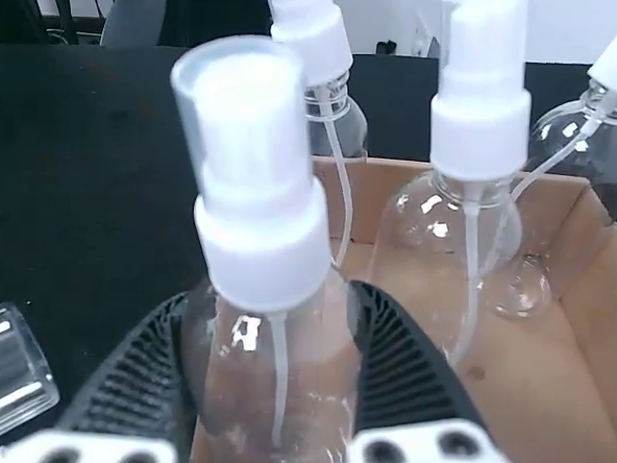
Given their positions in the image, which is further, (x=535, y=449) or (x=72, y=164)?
(x=72, y=164)

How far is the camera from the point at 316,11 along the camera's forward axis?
136mm

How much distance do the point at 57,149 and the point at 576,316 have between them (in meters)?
0.277

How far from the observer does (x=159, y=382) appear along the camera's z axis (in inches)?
3.77

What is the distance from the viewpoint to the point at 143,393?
9.2 cm

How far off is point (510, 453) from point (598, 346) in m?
0.060

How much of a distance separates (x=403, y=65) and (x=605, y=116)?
0.789 feet

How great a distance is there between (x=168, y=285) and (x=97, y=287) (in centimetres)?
3.1

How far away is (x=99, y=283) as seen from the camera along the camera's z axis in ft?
0.683

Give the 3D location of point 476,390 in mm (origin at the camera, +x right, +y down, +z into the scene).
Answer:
(67, 63, 192)

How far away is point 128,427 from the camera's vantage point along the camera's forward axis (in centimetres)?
8.5

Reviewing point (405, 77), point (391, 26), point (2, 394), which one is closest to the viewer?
point (2, 394)

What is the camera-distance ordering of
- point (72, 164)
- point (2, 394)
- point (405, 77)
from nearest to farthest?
point (2, 394), point (72, 164), point (405, 77)

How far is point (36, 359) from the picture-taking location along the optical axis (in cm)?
18.4

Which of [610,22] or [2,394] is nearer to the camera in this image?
[2,394]

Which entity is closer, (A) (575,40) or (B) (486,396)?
(B) (486,396)

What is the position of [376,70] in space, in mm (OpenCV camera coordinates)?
(53, -125, 367)

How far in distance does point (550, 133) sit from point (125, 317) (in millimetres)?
180

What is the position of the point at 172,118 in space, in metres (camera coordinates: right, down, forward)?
(-0.083, -0.069, 0.285)

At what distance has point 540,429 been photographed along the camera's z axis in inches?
7.22

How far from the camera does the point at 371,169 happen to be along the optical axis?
22.3 centimetres

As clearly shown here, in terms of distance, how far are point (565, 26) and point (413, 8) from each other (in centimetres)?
91.2

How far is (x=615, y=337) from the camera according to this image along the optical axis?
190mm
